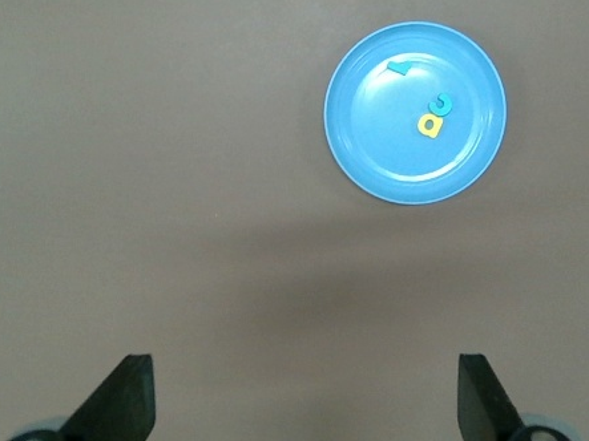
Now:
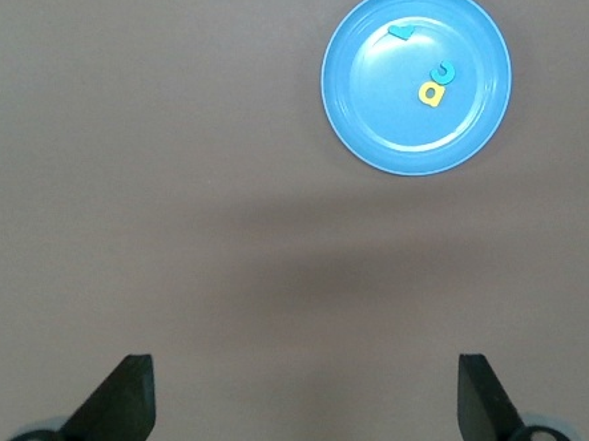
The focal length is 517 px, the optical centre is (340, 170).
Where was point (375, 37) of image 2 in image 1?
[375, 73]
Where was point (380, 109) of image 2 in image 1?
[382, 141]
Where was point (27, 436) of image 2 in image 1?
on the gripper
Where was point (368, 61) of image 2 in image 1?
[369, 96]
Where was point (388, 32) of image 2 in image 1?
[387, 68]
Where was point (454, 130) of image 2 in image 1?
[452, 160]
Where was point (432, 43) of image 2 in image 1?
[430, 77]
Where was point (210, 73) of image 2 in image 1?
[217, 111]
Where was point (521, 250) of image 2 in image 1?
[522, 274]
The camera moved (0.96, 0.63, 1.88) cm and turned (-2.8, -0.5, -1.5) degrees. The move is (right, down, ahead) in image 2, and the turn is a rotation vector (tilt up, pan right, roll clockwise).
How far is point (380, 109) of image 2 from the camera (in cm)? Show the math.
Match in image 1: (382, 141)
Lens distortion: small
Corrected for the turn = (382, 141) rotated by (2.8, 0.5, 1.5) degrees = (388, 117)
Parallax in x = 388 - 380 = 8 px, too small to triangulate
Depth by eye ≈ 55.6 cm
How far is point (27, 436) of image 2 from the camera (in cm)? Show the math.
Match in image 1: it moves with the camera, so can't triangulate
Depth by eye ≈ 10.6 cm
